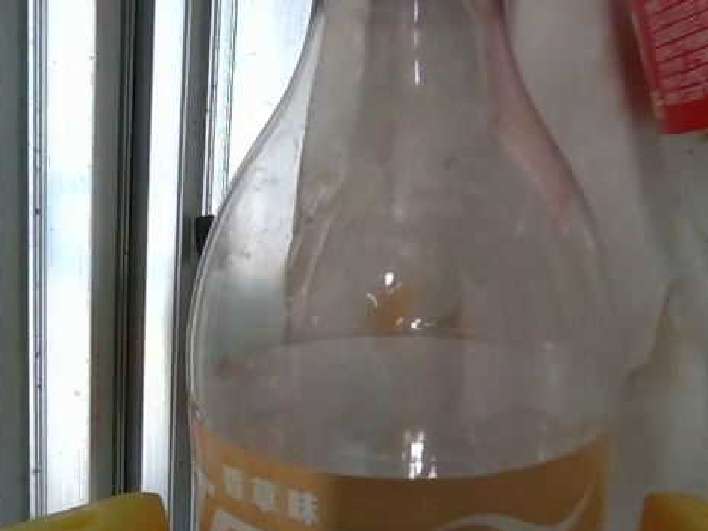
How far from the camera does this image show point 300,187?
0.372 feet

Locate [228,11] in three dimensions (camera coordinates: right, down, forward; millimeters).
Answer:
(-24, -48, 118)

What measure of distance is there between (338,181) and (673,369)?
8.7cm

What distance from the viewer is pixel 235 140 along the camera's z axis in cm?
12.1

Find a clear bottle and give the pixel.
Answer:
[402, 276]

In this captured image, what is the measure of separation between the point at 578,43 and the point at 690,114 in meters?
0.032

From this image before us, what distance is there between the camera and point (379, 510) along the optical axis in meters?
0.062

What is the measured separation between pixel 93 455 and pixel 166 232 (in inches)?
1.82

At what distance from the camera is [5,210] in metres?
0.111

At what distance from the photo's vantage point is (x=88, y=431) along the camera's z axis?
11.9 cm

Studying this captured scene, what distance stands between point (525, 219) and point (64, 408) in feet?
0.319

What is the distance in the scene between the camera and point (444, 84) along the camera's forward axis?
117 mm

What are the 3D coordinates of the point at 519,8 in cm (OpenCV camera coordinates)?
(3.2, -5.0, 11.7)

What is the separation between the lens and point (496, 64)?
0.118 metres

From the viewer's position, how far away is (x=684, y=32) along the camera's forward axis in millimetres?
94
